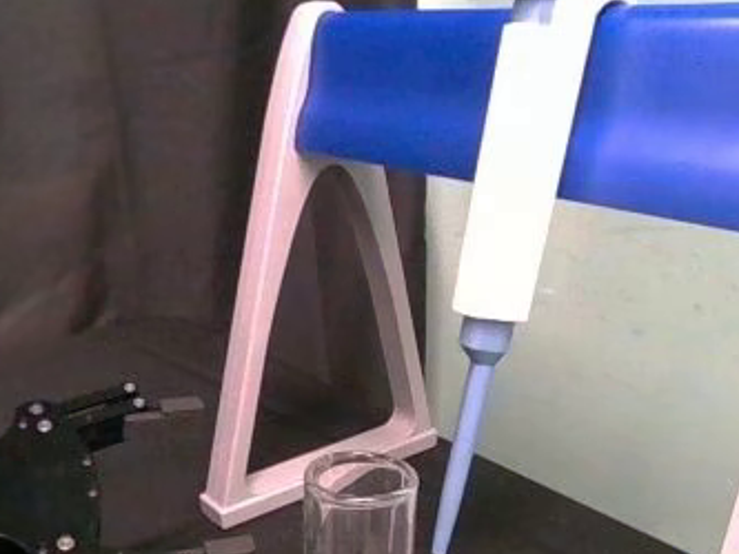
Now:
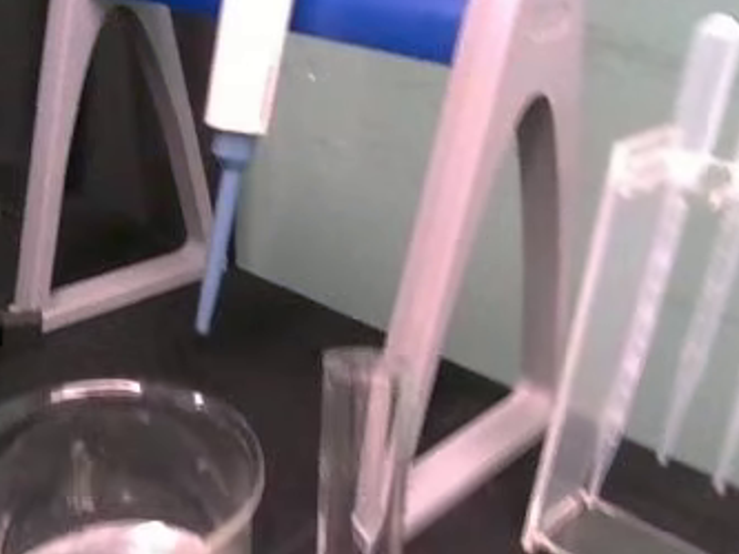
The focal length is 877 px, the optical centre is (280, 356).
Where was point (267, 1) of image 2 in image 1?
[531, 168]
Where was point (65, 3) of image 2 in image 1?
[274, 166]
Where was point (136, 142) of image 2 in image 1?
[323, 291]
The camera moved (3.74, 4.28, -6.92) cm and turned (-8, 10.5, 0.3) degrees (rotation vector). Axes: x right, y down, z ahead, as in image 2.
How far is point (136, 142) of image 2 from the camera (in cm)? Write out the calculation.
Same point in image 1: (323, 291)
Lens distortion: small
Corrected for the turn = (323, 291) rotated by (8, -10.5, -0.3) degrees = (160, 165)
Shift in x = 160 - 136 = 24 px
Pixels from centre = 160 - 280 = -120 px
Depth = (focal length * move right - pixels from centre * move ahead) / shift = (877 * 3.74 - (-120) * (-6.92)) / 24 = (3279.98 - 830.4) / 24 = 2449.58 / 24 = 102.1 cm
